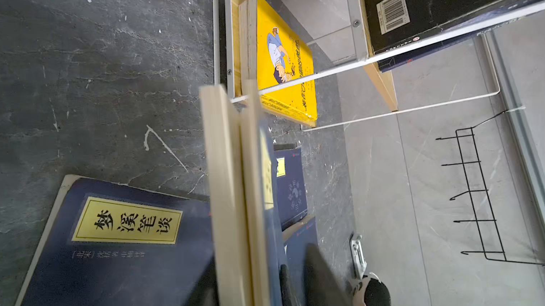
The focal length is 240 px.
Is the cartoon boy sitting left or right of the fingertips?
right
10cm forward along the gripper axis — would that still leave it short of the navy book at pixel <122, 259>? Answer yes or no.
no
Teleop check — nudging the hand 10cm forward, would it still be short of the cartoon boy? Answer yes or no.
yes
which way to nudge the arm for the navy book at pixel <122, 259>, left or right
left
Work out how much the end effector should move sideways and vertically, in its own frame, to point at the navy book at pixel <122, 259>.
left 11.9cm, down 9.7cm
